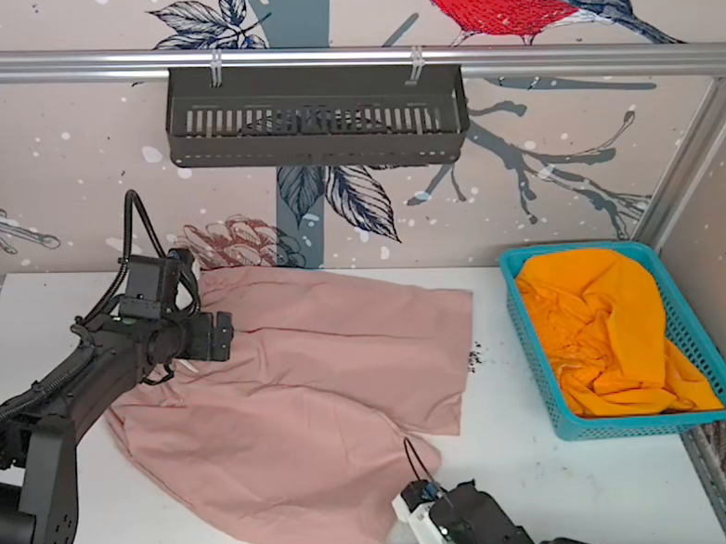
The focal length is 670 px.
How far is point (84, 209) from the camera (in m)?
1.161
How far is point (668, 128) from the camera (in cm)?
104.6
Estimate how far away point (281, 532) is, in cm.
90.5
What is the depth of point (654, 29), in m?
0.936
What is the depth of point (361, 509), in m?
0.896
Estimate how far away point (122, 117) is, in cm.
102.3
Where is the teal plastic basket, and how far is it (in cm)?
(612, 346), 101.9 cm
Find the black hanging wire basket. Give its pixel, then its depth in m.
(218, 116), 0.952 m
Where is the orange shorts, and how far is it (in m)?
(601, 313), 1.054 m
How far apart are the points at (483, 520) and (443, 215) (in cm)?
66.9
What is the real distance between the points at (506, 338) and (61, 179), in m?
0.784
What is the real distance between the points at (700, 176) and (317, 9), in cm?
65.9
